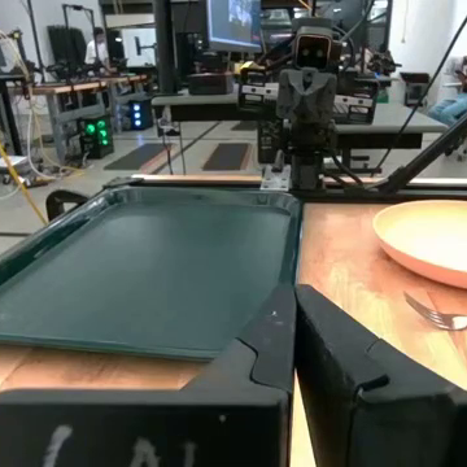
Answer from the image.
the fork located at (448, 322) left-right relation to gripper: Right.
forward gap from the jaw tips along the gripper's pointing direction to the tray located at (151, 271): 39 cm.
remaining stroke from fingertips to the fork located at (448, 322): 27 cm.
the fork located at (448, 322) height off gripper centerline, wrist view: Down: 16 cm.
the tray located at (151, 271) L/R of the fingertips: Left.
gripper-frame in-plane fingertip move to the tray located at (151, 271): Left: 14 cm and down: 17 cm.
